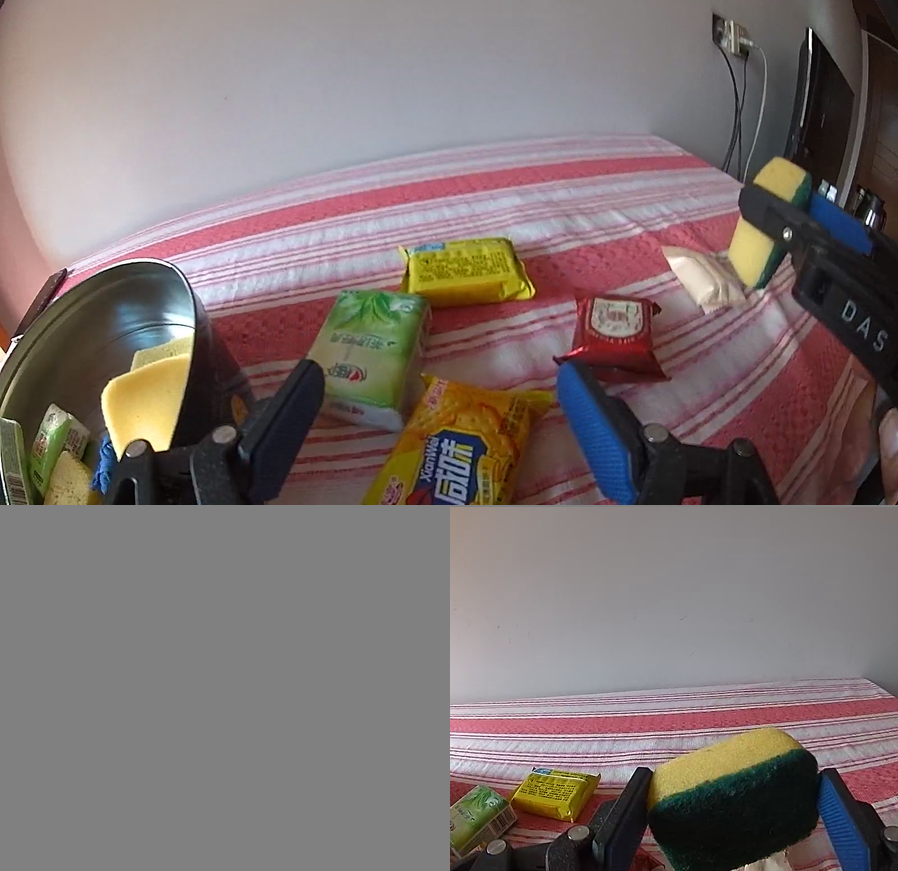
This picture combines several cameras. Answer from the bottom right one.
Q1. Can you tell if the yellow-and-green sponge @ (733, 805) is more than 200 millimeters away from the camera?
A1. no

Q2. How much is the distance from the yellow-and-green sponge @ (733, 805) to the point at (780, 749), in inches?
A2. 1.1 inches

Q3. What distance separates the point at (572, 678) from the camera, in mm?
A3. 511 millimeters

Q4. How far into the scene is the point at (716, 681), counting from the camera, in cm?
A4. 51.1 centimeters

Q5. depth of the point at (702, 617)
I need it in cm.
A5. 47.5 centimeters

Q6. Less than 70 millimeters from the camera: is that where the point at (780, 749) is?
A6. no

